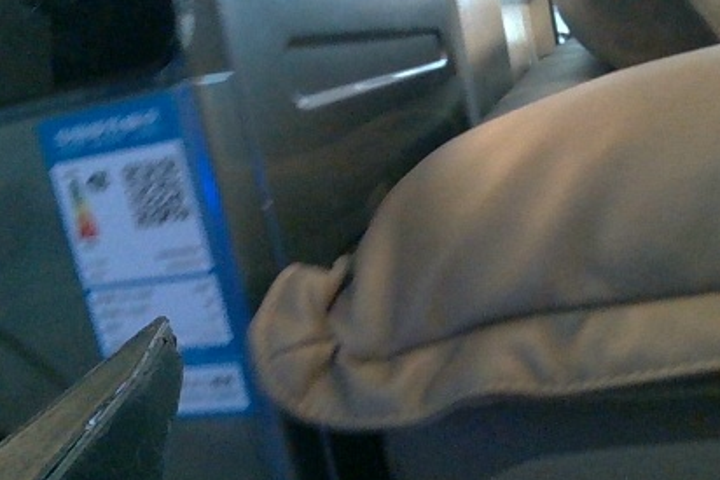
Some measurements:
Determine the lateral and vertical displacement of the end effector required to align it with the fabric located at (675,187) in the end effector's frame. 0.092 metres right, 0.057 metres down
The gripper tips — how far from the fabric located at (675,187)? 0.173 metres
